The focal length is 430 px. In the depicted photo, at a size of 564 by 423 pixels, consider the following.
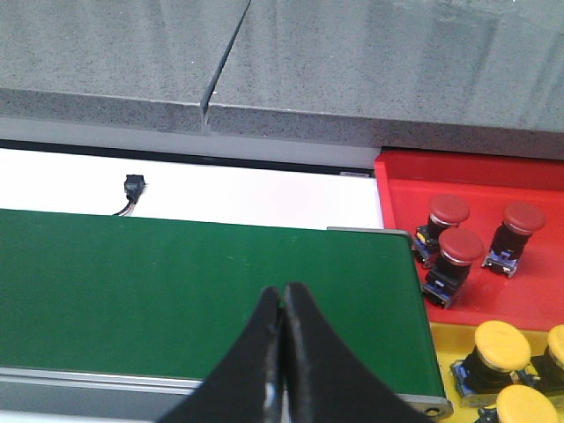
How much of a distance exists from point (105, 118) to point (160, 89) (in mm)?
77

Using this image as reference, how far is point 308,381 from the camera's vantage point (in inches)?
2.86

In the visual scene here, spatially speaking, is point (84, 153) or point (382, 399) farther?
point (84, 153)

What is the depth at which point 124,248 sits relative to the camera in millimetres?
374

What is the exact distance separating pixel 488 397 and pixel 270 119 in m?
0.353

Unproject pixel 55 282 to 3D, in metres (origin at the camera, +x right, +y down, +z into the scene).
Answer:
(-0.176, 0.064, 0.346)

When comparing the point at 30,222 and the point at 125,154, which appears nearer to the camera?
the point at 30,222

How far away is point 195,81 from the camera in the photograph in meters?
0.550

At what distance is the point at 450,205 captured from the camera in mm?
422

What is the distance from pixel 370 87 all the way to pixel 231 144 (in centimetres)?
19.5

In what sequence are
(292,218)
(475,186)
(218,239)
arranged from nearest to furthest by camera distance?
(218,239), (292,218), (475,186)

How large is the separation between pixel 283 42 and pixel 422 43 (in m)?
0.220

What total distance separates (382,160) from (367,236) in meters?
0.185

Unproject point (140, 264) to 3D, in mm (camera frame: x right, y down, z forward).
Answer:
(-115, 53, 362)

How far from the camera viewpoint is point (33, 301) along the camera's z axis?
1.090 feet

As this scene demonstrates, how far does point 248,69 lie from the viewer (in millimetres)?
587

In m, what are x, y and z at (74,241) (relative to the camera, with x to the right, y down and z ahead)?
(-0.176, 0.035, 0.377)

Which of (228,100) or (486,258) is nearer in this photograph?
(486,258)

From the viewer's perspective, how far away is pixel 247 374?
0.075m

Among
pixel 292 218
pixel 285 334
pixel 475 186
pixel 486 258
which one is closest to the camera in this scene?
pixel 285 334

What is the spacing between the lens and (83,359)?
0.300 m

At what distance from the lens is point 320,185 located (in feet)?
1.835

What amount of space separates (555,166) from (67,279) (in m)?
0.555
